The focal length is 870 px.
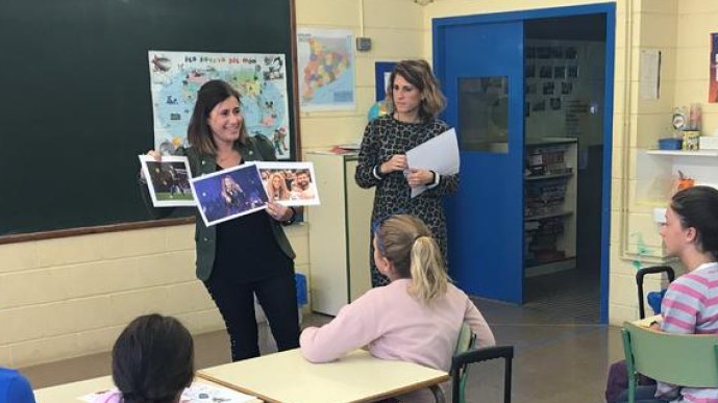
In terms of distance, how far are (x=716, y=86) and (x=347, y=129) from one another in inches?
102

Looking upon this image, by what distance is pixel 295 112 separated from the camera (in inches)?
238

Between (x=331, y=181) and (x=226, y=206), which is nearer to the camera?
(x=226, y=206)

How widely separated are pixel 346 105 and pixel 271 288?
3023 millimetres

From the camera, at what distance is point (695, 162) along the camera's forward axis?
18.5 ft

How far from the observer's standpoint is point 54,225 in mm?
5176

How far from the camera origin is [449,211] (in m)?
6.81

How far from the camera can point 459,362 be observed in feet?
7.44

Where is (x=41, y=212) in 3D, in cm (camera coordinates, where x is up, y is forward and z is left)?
(-6, 512, 179)

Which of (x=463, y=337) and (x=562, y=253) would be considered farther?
(x=562, y=253)

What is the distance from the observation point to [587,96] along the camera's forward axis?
25.2ft

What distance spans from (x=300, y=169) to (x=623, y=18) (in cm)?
294

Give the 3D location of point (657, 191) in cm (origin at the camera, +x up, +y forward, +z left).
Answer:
(7, 567, -200)

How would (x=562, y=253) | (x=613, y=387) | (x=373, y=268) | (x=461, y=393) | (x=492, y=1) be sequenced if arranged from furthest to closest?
(x=562, y=253) → (x=492, y=1) → (x=373, y=268) → (x=613, y=387) → (x=461, y=393)

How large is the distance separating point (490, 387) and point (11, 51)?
3.17 metres

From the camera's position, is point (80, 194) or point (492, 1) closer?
point (80, 194)

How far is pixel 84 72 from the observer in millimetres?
5178

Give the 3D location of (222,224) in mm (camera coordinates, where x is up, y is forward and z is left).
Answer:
(-87, 3414, 520)

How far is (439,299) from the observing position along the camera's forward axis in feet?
9.03

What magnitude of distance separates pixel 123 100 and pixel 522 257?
9.70ft

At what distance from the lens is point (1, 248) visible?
5.02m

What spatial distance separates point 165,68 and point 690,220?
3.66m

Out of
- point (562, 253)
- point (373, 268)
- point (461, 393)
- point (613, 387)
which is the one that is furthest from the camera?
point (562, 253)
